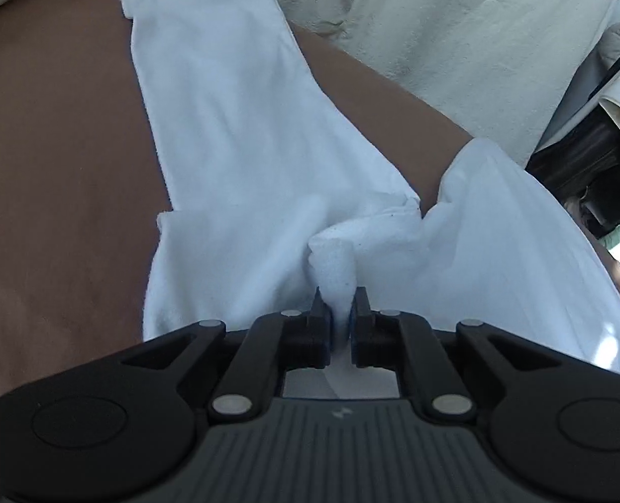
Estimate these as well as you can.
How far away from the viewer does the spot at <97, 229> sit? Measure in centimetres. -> 14.8 centimetres
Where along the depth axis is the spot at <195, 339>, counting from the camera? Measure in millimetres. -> 91 millimetres
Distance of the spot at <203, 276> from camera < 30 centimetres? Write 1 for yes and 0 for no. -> 1
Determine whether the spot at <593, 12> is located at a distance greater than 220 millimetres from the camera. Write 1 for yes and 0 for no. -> 1
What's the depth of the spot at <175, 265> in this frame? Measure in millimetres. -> 125 millimetres
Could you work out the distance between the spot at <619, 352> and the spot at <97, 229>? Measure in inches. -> 22.4 inches
